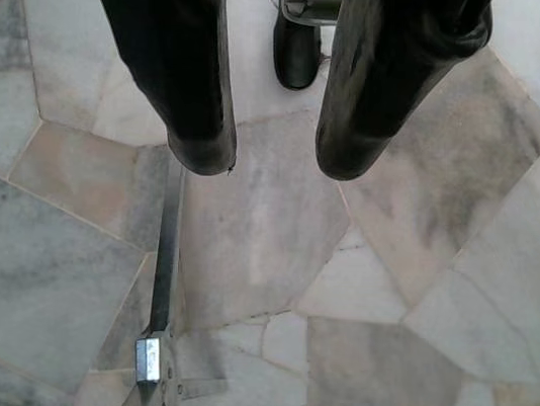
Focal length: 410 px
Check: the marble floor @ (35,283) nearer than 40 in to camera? Yes.
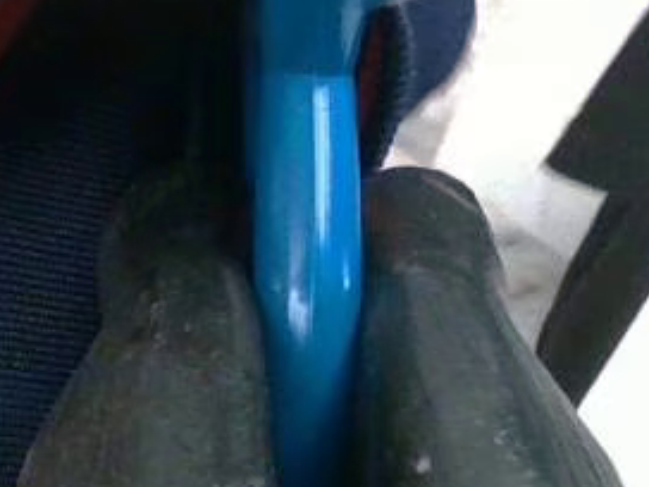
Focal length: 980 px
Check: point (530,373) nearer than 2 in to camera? No.
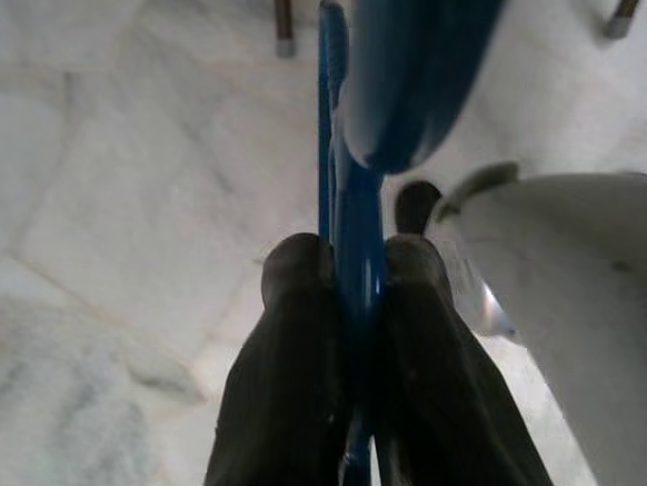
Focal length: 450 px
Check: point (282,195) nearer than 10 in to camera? No.
